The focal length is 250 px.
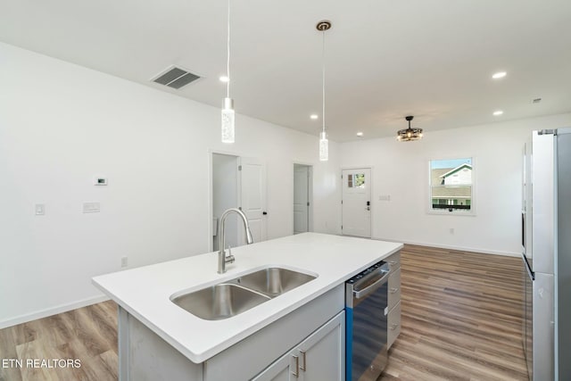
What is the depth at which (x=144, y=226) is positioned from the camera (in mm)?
3414

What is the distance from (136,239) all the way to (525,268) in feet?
13.1

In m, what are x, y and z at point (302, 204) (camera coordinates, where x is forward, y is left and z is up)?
(6.69, -0.46, -0.38)

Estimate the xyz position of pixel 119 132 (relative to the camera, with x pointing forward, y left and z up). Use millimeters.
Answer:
(3217, 2101, 736)

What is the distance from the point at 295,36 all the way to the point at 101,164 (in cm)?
268

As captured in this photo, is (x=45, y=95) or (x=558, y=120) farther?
(x=558, y=120)

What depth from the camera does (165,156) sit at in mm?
3645

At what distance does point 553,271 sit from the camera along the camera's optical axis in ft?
4.84

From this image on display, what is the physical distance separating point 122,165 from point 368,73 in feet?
10.8

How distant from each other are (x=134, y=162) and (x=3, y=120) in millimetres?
1198

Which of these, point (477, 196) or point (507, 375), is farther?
point (477, 196)

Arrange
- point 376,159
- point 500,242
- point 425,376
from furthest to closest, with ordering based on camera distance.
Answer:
1. point 376,159
2. point 500,242
3. point 425,376

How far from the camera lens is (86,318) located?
2.67 metres

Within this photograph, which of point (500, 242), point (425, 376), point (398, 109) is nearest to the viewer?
point (425, 376)

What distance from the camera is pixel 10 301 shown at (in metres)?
2.50

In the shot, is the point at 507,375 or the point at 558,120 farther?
the point at 558,120

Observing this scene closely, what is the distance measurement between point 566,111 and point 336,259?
18.7 feet

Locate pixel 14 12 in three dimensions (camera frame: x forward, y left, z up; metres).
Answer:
(2.05, 2.19, 1.44)

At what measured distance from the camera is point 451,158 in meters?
5.77

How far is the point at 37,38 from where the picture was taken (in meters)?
2.39

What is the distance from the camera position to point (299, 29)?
2.25 meters

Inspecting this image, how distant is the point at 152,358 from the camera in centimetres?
107

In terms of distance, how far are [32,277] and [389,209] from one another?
667cm
